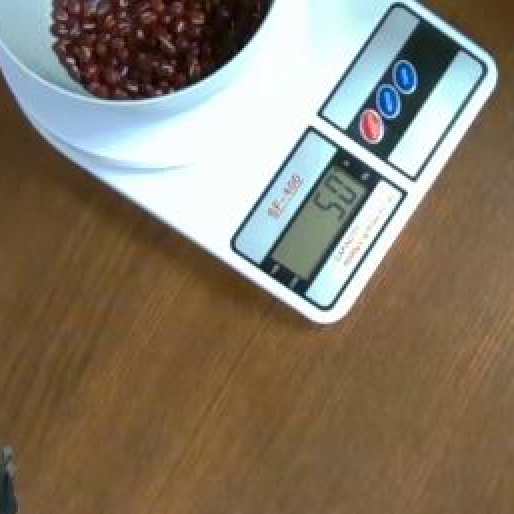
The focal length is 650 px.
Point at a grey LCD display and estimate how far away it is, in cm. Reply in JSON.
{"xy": [331, 207], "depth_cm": 30.1}
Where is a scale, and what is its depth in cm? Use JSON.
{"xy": [291, 175], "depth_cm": 29.9}
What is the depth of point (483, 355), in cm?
31.2
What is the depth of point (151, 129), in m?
0.278
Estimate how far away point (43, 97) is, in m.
0.250
